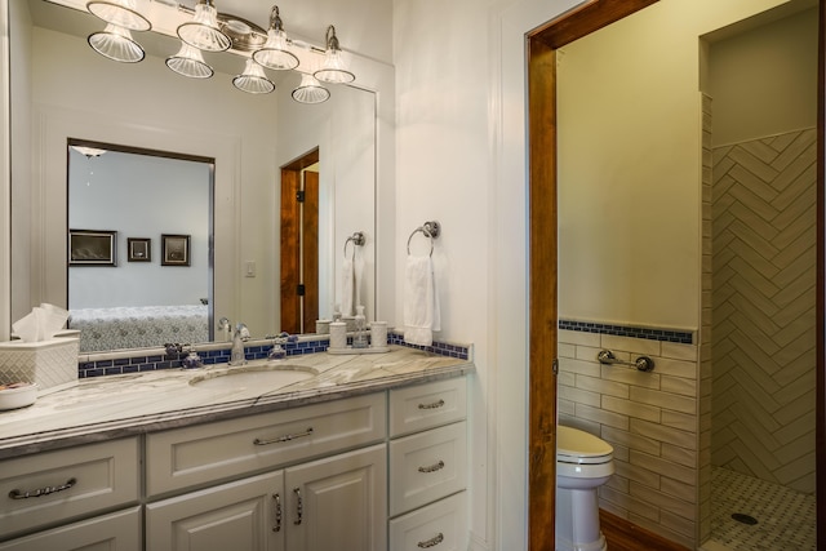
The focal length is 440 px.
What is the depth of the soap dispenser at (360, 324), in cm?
201.2
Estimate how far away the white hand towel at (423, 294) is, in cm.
185.7
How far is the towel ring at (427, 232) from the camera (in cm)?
191.5
